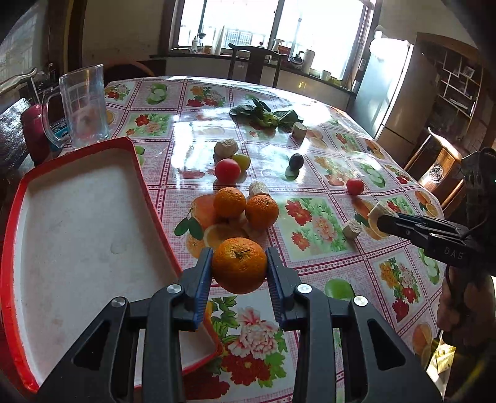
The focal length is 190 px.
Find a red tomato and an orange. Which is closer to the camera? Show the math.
Red tomato: pixel (228, 170), depth ~ 23.8 cm
Orange: pixel (238, 260), depth ~ 10.1 cm
Compare the depths: 10.1 < 23.8
Answer: orange
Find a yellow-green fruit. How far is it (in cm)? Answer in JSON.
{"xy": [243, 160], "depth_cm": 26.4}
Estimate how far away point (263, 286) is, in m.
0.163
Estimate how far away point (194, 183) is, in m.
0.242
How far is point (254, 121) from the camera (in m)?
0.404
